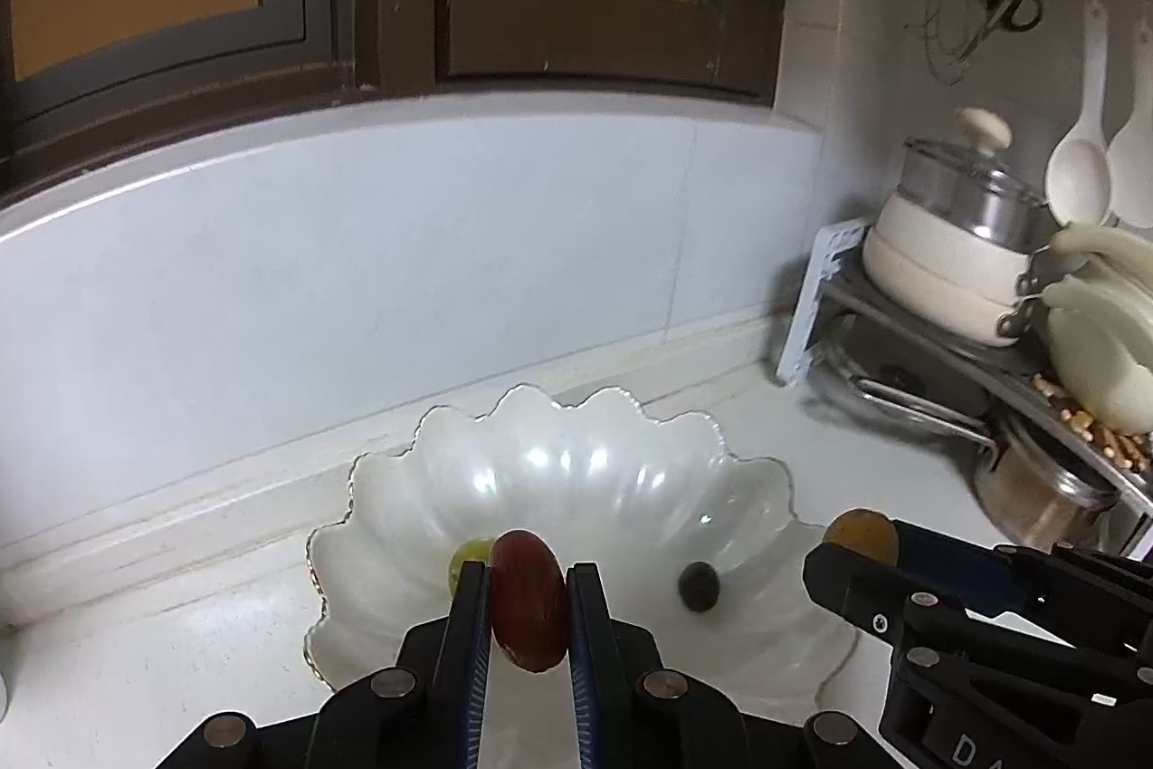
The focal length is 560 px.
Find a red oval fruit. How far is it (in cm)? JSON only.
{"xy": [526, 580], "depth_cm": 11.5}
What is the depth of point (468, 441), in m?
0.358
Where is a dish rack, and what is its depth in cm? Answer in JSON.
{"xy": [838, 281], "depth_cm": 42.4}
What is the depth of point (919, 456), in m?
0.442
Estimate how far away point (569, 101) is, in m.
0.328
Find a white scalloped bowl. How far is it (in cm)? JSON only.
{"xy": [622, 490], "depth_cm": 37.1}
